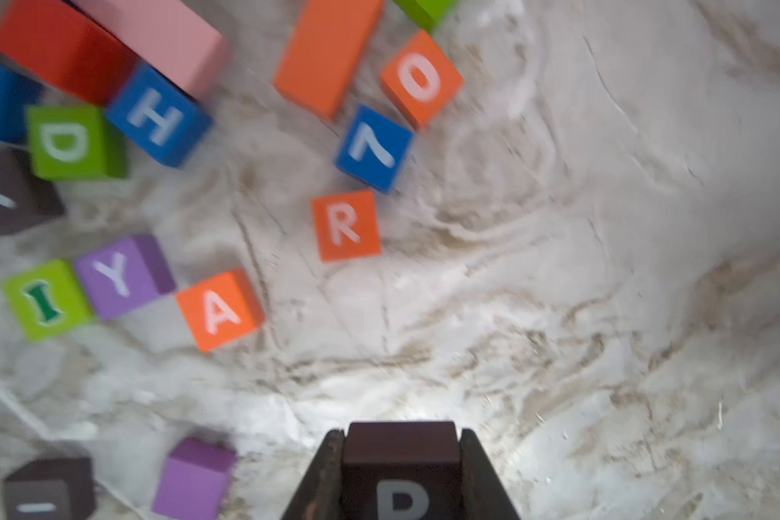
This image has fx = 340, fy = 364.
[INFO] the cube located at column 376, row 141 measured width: 2.9 centimeters
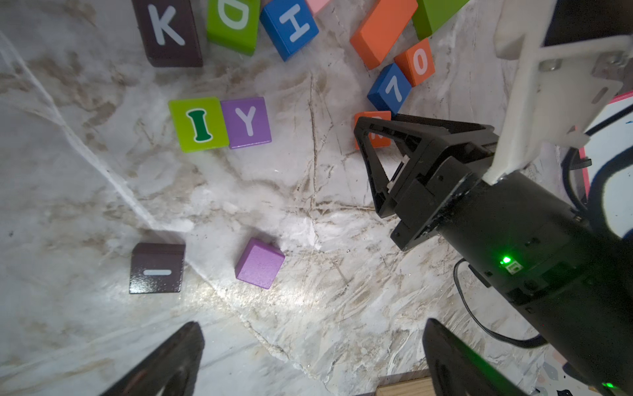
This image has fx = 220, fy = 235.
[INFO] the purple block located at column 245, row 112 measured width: 2.8 centimeters
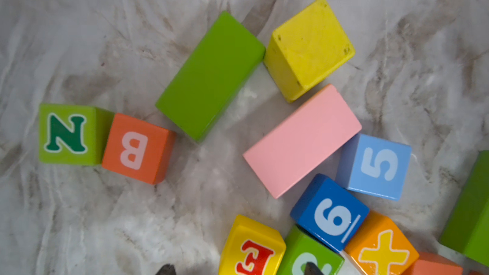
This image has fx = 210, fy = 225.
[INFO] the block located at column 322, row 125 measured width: 2.8 centimeters
